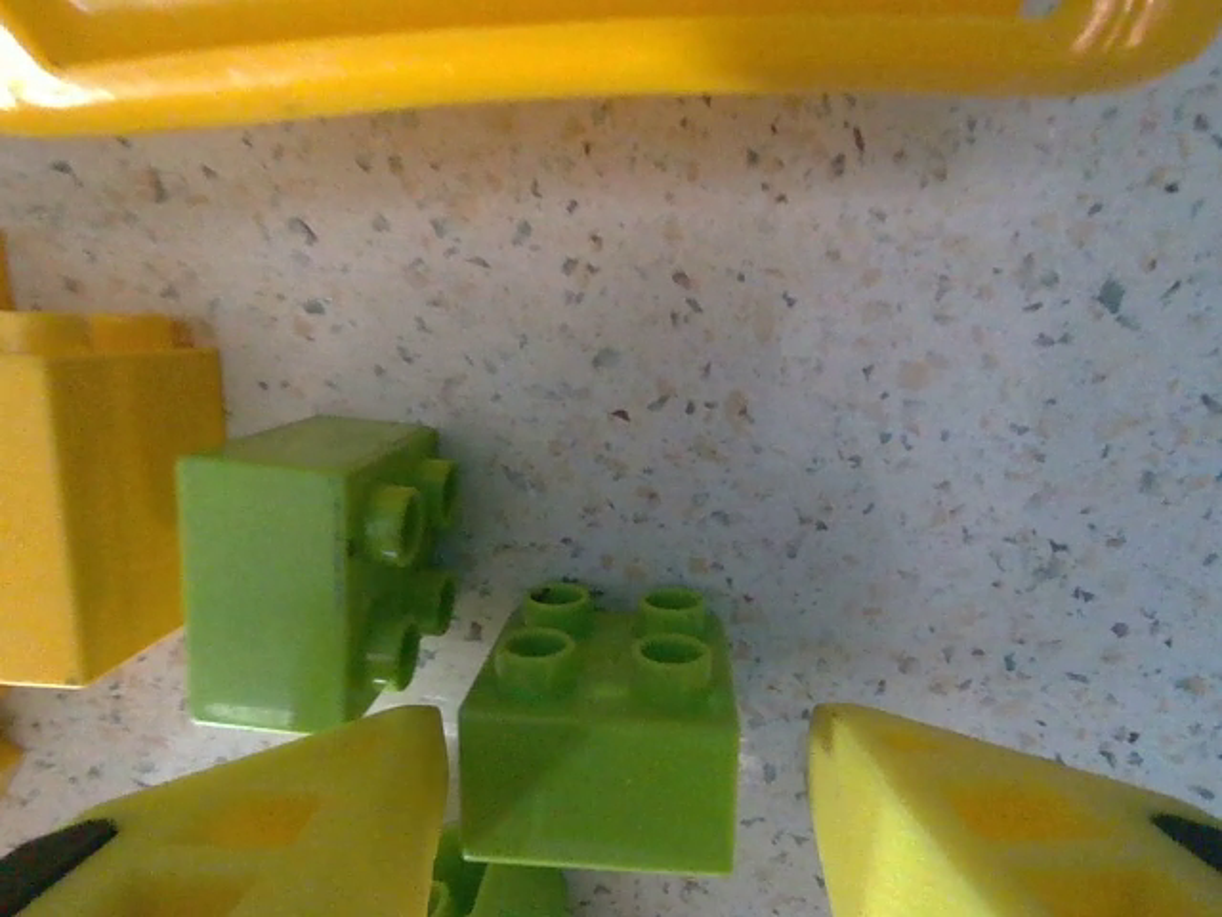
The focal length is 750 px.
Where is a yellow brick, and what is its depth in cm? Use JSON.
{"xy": [86, 516], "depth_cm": 8.5}
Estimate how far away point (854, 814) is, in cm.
7.7
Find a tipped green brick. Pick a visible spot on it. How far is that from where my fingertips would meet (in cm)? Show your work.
Where the fingertips would meet: at (624, 743), depth ≈ 9.3 cm
Tipped green brick: at (308, 574), depth ≈ 8.1 cm
Ahead = object depth - fingertip depth = 8.1 - 9.3 = -1.2 cm
Right of the fingertips ≈ -3.4 cm
Down from the fingertips ≈ -2.3 cm
Straight-line distance = √(ahead² + right² + down²) = √((-1.2)² + (-3.4)² + (-2.3)²) = 4.3 cm
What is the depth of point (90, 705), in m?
0.12
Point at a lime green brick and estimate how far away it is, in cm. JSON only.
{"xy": [600, 738], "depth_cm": 8.2}
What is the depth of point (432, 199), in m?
0.10
